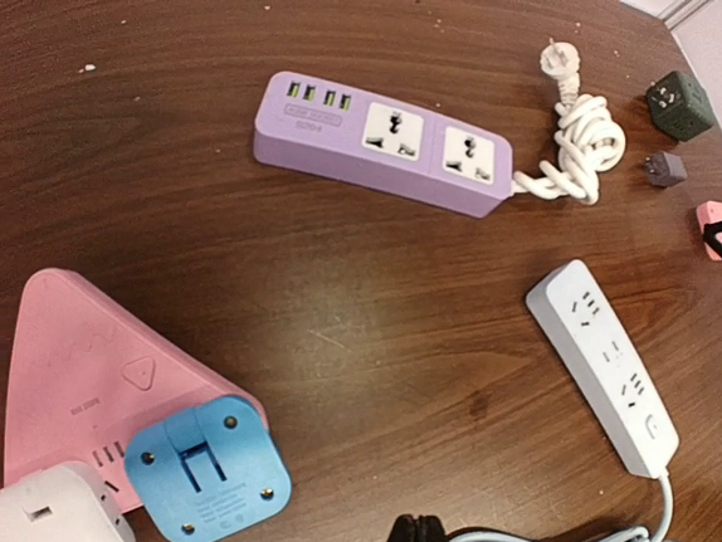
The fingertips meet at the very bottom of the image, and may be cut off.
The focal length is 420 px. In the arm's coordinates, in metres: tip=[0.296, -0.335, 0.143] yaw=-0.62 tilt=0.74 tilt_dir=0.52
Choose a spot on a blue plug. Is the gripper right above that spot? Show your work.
Blue plug: pixel (208, 469)
Going straight down, the gripper lands at: (328, 464)
Error right in the picture ≈ -0.059 m
Error up in the picture ≈ 0.001 m
Picture right, in the arm's axes = (cos(yaw), sin(yaw)) = (cos(-0.62), sin(-0.62)) = (0.814, -0.581)
Picture up, in the arm's axes = (-sin(yaw), cos(yaw)) = (0.581, 0.814)
Move = error right * picture right + error up * picture up = -0.059 * (0.814, -0.581) + 0.001 * (0.581, 0.814) = (-0.047, 0.035) m
Goal = tip + move = (0.296, -0.335) + (-0.047, 0.035) = (0.249, -0.300) m
Distance to move = sqrt((-0.047)^2 + 0.035^2) = 0.059 m
Lined up (within 0.02 m)? 0.059 >= 0.02, so no
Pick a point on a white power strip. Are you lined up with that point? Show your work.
White power strip: pixel (604, 367)
Going straight down, the gripper lands at: (328, 464)
Error right in the picture ≈ 0.172 m
Error up in the picture ≈ 0.055 m
Picture right, in the arm's axes = (cos(yaw), sin(yaw)) = (cos(-0.62), sin(-0.62)) = (0.814, -0.581)
Picture up, in the arm's axes = (-sin(yaw), cos(yaw)) = (0.581, 0.814)
Move = error right * picture right + error up * picture up = 0.172 * (0.814, -0.581) + 0.055 * (0.581, 0.814) = (0.172, -0.055) m
Goal = tip + move = (0.296, -0.335) + (0.172, -0.055) = (0.468, -0.390) m
Distance to move = sqrt(0.172^2 + (-0.055)^2) = 0.181 m
Lined up (within 0.02 m)? 0.181 >= 0.02, so no
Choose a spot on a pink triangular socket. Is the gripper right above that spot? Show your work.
Pink triangular socket: pixel (76, 364)
Going straight down, the gripper lands at: (328, 464)
Error right in the picture ≈ -0.124 m
Error up in the picture ≈ 0.041 m
Picture right, in the arm's axes = (cos(yaw), sin(yaw)) = (cos(-0.62), sin(-0.62)) = (0.814, -0.581)
Picture up, in the arm's axes = (-sin(yaw), cos(yaw)) = (0.581, 0.814)
Move = error right * picture right + error up * picture up = -0.124 * (0.814, -0.581) + 0.041 * (0.581, 0.814) = (-0.077, 0.105) m
Goal = tip + move = (0.296, -0.335) + (-0.077, 0.105) = (0.219, -0.230) m
Distance to move = sqrt((-0.077)^2 + 0.105^2) = 0.130 m
Lined up (within 0.02 m)? 0.130 >= 0.02, so no
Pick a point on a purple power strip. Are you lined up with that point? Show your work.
Purple power strip: pixel (384, 141)
Going straight down, the gripper lands at: (328, 464)
Error right in the picture ≈ 0.016 m
Error up in the picture ≈ 0.177 m
Picture right, in the arm's axes = (cos(yaw), sin(yaw)) = (cos(-0.62), sin(-0.62)) = (0.814, -0.581)
Picture up, in the arm's axes = (-sin(yaw), cos(yaw)) = (0.581, 0.814)
Move = error right * picture right + error up * picture up = 0.016 * (0.814, -0.581) + 0.177 * (0.581, 0.814) = (0.116, 0.135) m
Goal = tip + move = (0.296, -0.335) + (0.116, 0.135) = (0.412, -0.200) m
Distance to move = sqrt(0.116^2 + 0.135^2) = 0.178 m
Lined up (within 0.02 m)? 0.178 >= 0.02, so no
